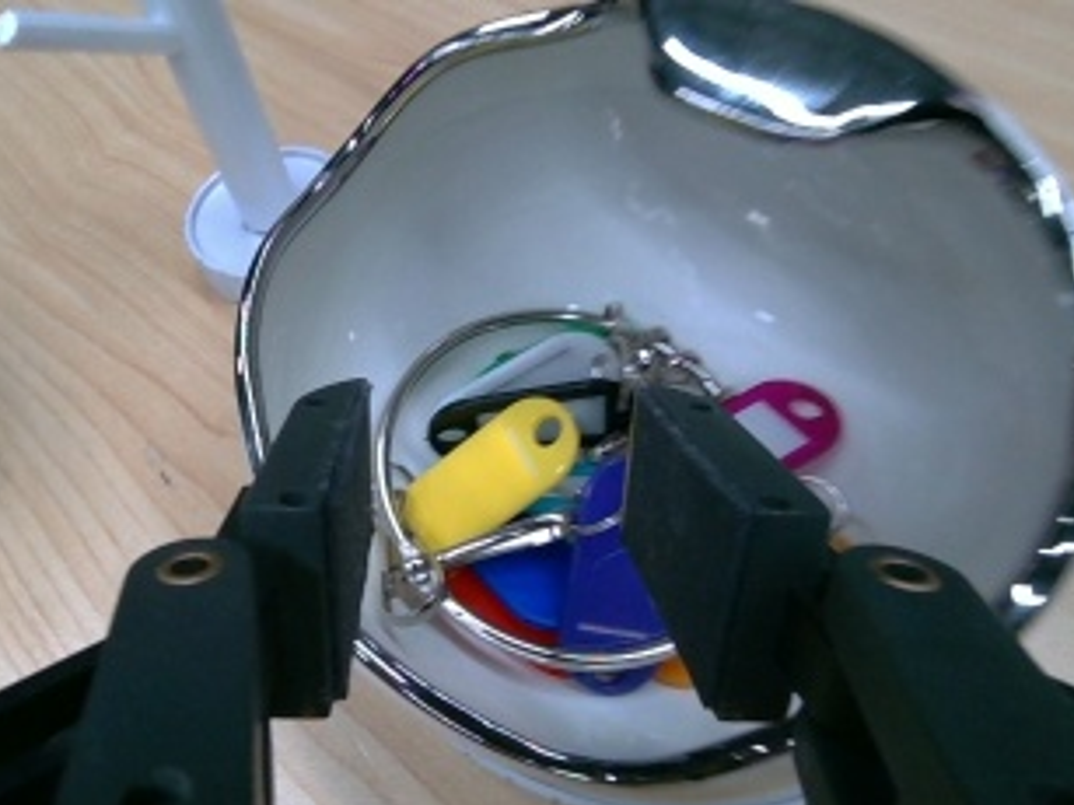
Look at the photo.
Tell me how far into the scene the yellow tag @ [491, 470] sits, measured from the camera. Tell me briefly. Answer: That's 15.9 centimetres.
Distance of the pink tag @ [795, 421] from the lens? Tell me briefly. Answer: The depth is 16.5 centimetres.
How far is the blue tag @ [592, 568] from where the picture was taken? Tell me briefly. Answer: Around 14.8 centimetres.
